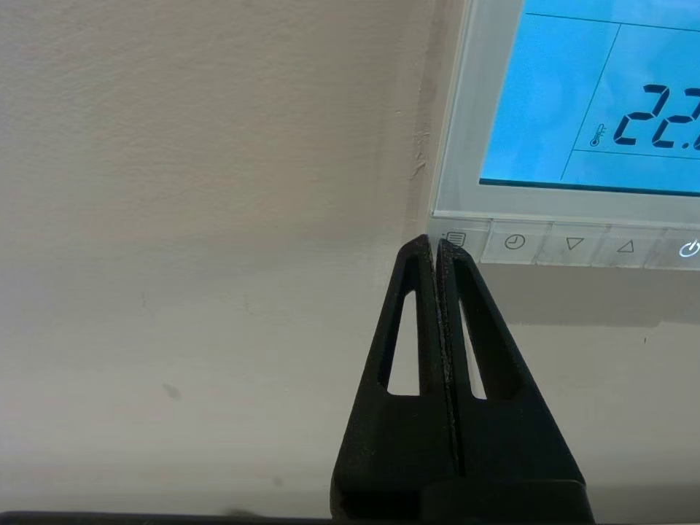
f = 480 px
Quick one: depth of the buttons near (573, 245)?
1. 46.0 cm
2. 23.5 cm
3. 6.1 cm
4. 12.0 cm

4

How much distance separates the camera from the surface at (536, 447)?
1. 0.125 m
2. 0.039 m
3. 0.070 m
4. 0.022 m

3

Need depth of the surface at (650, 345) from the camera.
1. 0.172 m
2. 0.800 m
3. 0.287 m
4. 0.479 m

1

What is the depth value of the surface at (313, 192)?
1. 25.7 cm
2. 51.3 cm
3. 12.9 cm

3

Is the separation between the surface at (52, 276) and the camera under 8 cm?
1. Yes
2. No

2

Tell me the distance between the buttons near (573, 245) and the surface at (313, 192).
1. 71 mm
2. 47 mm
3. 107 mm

1

